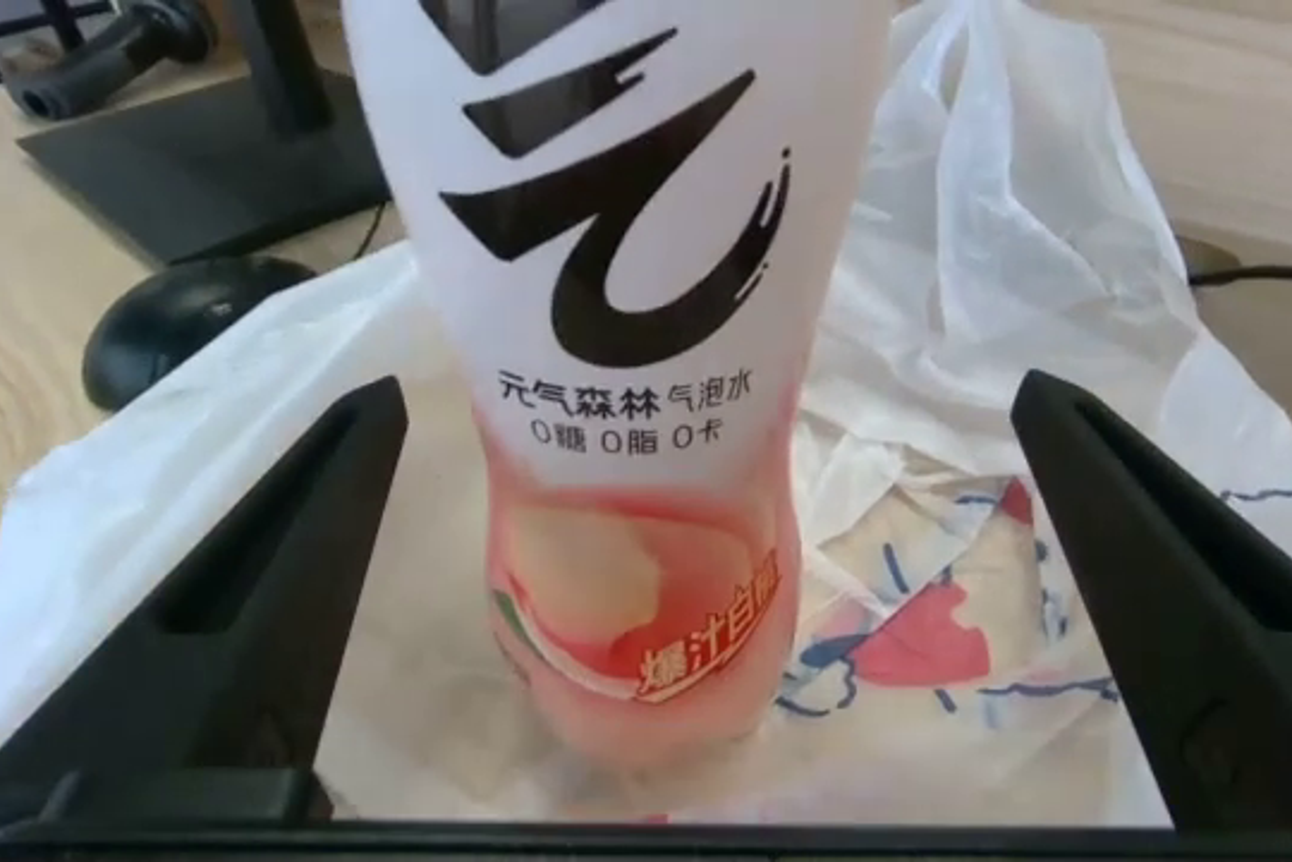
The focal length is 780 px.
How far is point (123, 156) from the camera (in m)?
0.401
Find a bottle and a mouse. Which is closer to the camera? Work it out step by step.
Bottle: pixel (563, 175), depth ≈ 7.2 cm
Mouse: pixel (171, 314), depth ≈ 25.9 cm
Depths: 7.2 < 25.9
Closer: bottle
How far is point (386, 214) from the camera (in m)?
0.371
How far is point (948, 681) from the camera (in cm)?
17.6
